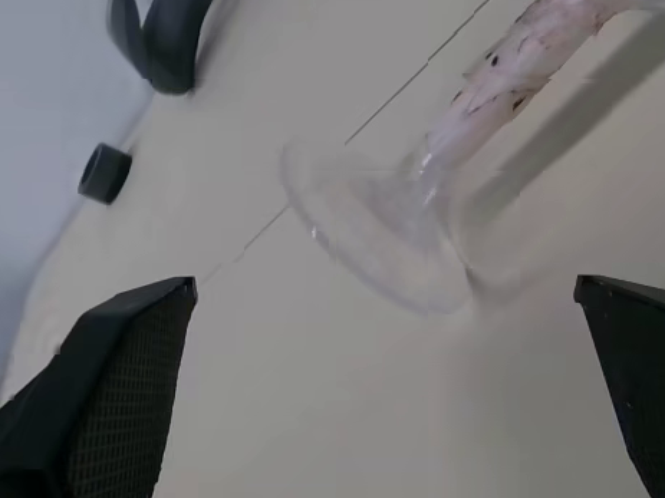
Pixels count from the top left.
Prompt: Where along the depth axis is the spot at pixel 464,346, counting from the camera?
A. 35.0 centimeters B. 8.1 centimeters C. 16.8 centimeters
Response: C. 16.8 centimeters

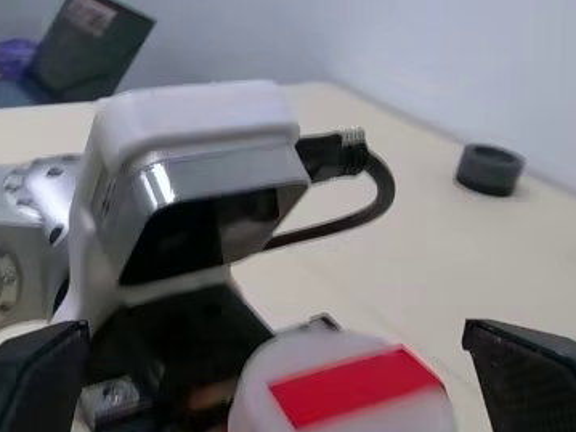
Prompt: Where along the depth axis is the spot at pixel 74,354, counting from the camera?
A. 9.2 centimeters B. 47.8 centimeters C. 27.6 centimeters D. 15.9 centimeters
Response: A. 9.2 centimeters

